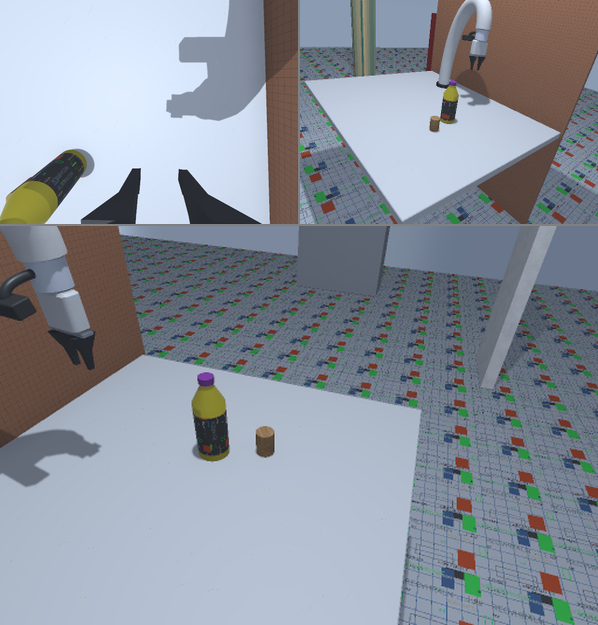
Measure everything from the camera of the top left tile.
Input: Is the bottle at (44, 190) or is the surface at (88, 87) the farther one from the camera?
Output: The surface at (88, 87).
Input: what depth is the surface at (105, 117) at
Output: 32.4 cm.
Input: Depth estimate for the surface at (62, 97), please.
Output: 31.9 cm.
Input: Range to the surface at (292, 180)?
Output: 27.2 cm.
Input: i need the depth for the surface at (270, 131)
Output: 30.6 cm.
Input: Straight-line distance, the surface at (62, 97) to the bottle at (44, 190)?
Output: 16.9 cm.
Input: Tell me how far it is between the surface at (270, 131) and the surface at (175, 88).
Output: 20.0 cm.
